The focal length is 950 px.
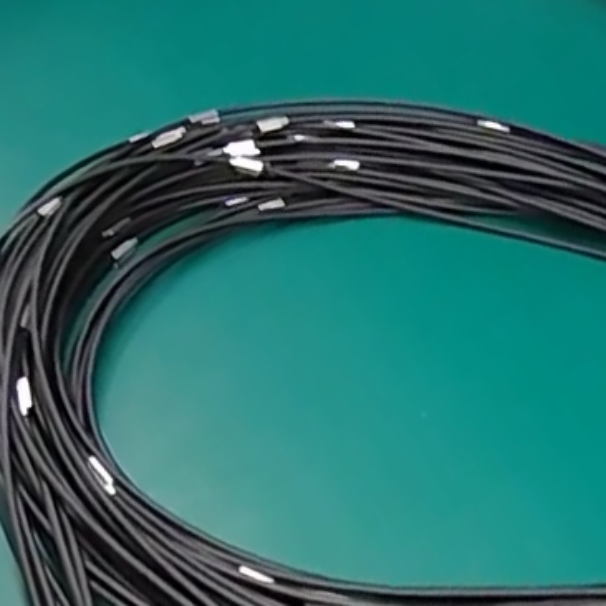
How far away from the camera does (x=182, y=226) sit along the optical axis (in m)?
0.488

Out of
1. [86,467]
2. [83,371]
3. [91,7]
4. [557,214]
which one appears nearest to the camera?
[86,467]

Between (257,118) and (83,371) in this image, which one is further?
(257,118)

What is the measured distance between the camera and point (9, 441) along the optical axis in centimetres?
37.0

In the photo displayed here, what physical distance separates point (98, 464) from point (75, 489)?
0.042 feet

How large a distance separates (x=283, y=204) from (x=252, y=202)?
0.056ft

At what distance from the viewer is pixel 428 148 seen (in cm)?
49.8

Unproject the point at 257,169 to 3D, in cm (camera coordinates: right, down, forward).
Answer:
(-2.4, -7.1, 49.9)

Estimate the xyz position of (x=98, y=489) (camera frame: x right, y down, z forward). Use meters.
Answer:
(-0.078, 0.070, 0.368)

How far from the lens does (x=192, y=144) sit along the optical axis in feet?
1.597

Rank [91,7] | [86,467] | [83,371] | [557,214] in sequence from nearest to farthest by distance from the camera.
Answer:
1. [86,467]
2. [83,371]
3. [557,214]
4. [91,7]

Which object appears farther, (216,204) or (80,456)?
(216,204)

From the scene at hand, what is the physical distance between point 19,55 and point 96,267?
0.290 meters

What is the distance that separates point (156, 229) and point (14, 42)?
0.264 m

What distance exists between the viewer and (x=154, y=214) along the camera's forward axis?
1.575ft

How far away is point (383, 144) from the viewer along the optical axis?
50.3 cm

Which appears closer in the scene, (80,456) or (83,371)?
(80,456)

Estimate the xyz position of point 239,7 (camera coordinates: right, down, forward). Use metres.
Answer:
(-0.047, -0.217, 0.678)

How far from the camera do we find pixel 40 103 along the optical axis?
717mm

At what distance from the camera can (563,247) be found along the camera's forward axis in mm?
490

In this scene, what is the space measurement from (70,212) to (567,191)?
24.8 cm

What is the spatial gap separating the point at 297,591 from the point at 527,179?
244mm

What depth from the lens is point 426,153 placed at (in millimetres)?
499
